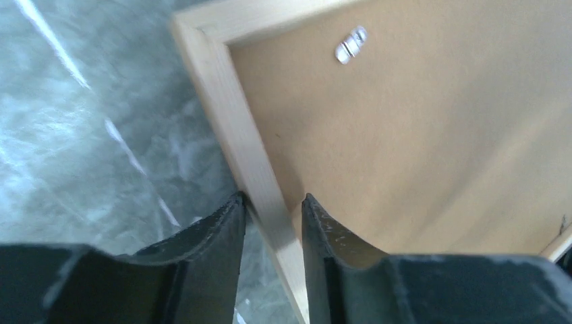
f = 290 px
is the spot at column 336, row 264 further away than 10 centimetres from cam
nope

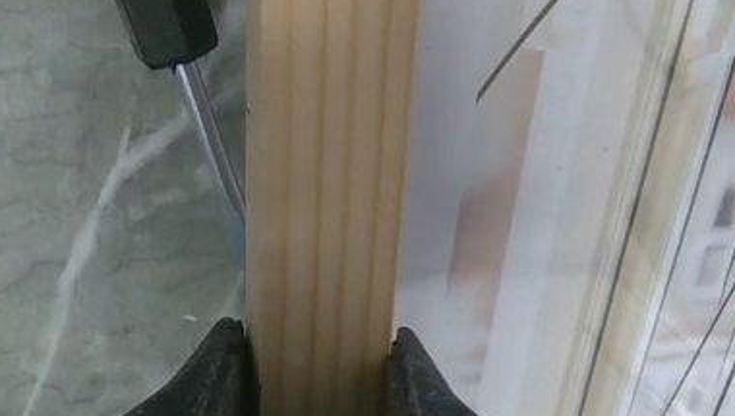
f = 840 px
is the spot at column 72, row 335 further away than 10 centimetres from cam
yep

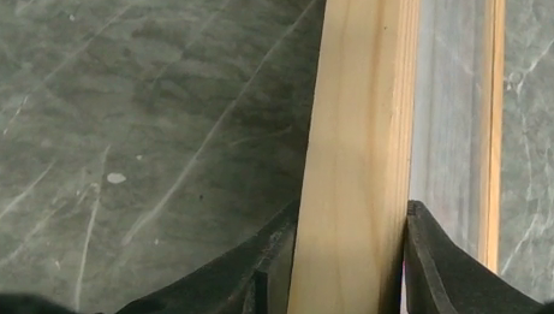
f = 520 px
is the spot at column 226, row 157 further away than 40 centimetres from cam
nope

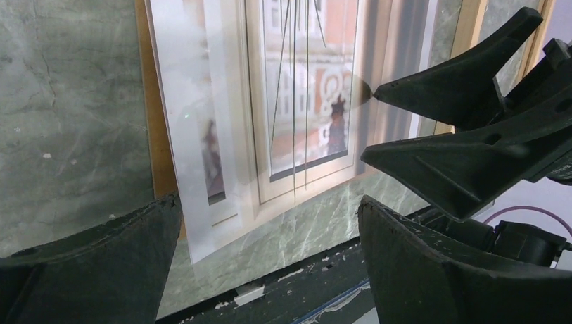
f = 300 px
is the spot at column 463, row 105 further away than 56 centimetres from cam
nope

